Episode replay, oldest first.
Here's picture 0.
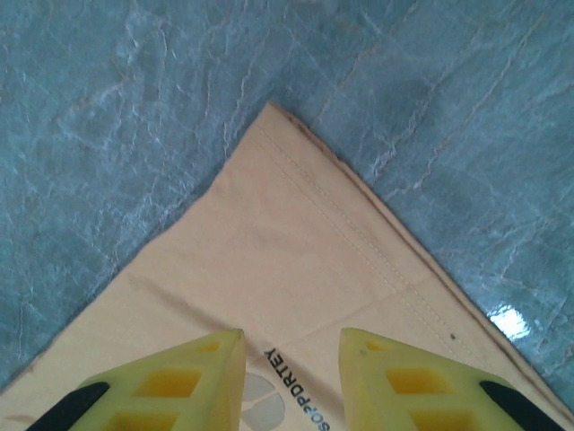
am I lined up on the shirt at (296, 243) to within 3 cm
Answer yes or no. Yes
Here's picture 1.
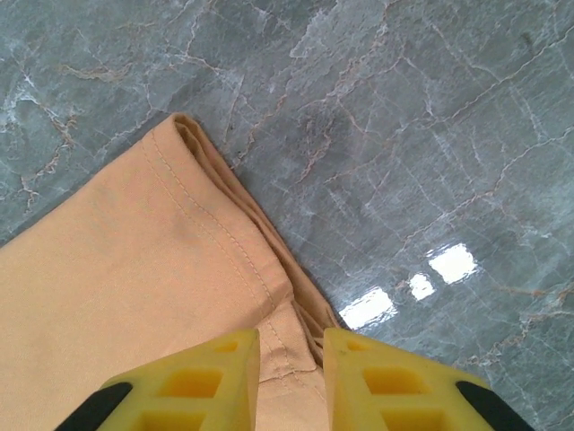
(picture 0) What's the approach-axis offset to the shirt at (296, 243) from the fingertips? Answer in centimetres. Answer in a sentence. Moving straight along its axis, the tool tip reaches the level of the shirt at (296, 243) after 7 cm.
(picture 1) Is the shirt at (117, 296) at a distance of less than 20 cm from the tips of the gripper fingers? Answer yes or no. Yes
